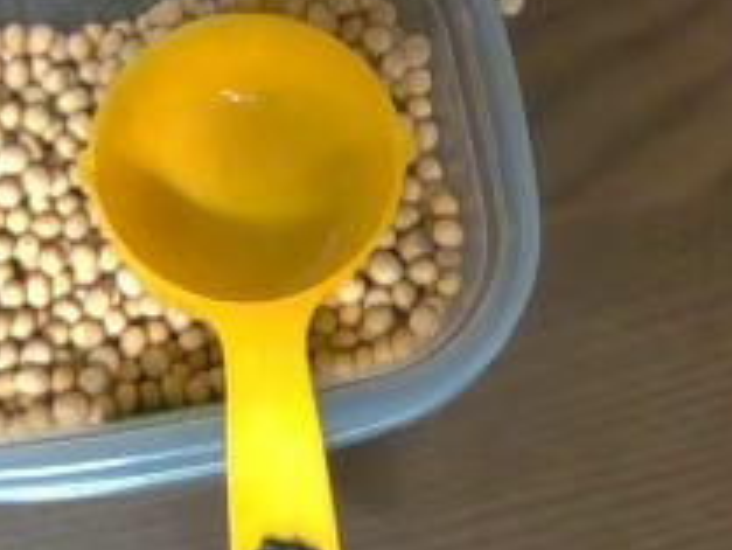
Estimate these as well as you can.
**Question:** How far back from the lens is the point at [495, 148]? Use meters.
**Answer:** ~0.247 m.

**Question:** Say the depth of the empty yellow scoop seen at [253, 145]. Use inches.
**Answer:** ~9.9 in.

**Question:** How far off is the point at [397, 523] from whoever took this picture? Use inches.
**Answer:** ~11.9 in.

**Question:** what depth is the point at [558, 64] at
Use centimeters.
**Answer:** ~32.7 cm.

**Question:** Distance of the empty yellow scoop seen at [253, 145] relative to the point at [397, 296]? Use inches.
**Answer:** ~1.8 in.

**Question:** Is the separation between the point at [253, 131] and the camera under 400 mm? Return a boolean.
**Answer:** True

